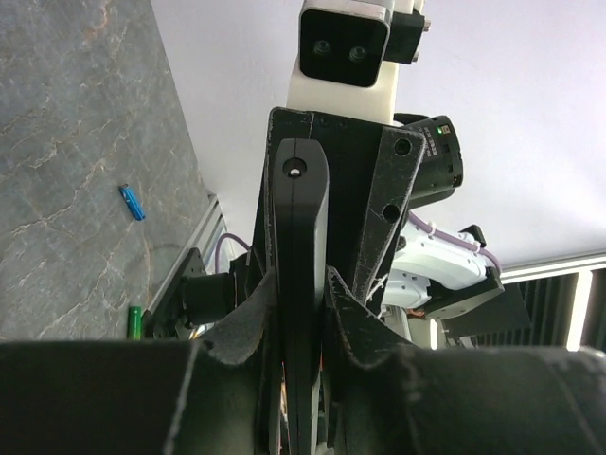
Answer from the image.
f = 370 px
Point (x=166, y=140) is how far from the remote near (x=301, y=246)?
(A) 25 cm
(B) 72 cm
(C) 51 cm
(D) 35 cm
C
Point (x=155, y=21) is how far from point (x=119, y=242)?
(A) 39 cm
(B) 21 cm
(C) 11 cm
A
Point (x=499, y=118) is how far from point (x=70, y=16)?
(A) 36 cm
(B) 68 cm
B
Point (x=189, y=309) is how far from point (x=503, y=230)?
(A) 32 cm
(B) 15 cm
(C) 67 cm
C
